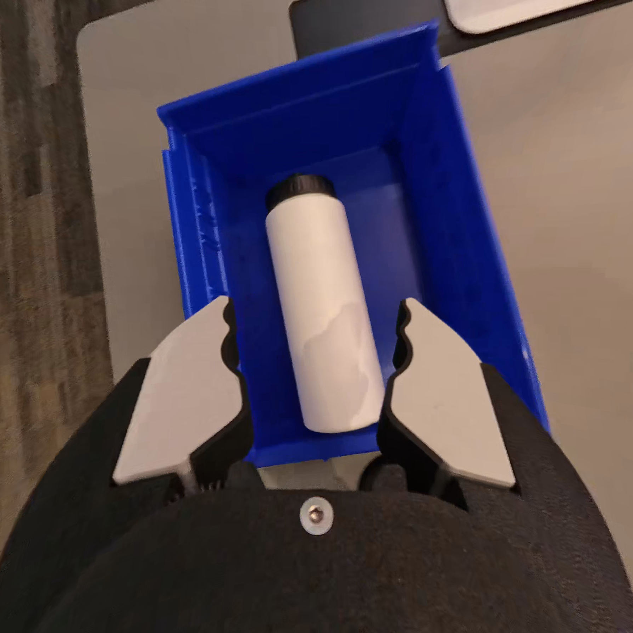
| viewer distance to the blue bin at (455, 203) | 0.210m |
| measured depth of the point at (55, 423) | 1.172m |
| farther item, the point at (276, 97) vs the point at (60, 138) | the point at (60, 138) |
| sensor-to-point at (132, 222) distance | 0.334m |
